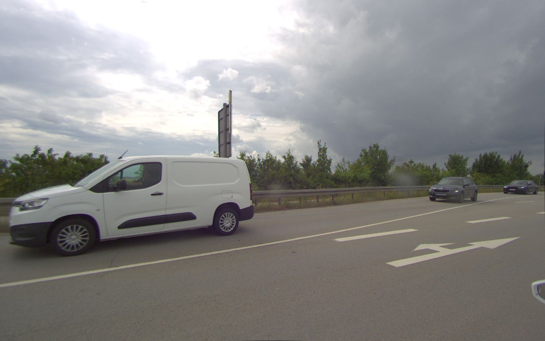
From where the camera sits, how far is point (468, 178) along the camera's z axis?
43.2m

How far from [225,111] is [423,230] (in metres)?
11.3

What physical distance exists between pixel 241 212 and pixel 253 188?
2.15 ft

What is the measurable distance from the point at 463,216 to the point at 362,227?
539cm

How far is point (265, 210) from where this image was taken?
735 cm

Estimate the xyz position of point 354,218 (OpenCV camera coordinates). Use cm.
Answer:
(275, 152, 965)

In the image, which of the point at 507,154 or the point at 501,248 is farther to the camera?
the point at 507,154

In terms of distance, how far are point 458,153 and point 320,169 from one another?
2799cm

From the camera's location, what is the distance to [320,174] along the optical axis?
22.5 meters

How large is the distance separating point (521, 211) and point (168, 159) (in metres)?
15.0

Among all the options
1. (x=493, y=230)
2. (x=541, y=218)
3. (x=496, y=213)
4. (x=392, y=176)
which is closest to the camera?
(x=493, y=230)

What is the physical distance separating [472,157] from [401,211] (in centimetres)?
4434

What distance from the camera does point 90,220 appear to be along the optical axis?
5.03 meters

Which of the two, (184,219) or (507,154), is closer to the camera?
(184,219)

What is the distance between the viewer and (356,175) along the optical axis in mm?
24564

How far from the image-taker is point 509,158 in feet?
161

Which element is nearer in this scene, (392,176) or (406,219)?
(406,219)

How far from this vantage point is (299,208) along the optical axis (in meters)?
11.7

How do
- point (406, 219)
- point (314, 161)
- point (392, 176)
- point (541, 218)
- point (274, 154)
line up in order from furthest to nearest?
point (392, 176) → point (314, 161) → point (274, 154) → point (541, 218) → point (406, 219)

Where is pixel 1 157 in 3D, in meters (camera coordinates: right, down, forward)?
(-9.80, -0.52, 10.03)

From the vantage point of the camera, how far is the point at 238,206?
696 cm

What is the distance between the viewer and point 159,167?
583 cm

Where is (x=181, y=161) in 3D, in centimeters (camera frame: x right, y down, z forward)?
(-204, -22, 610)
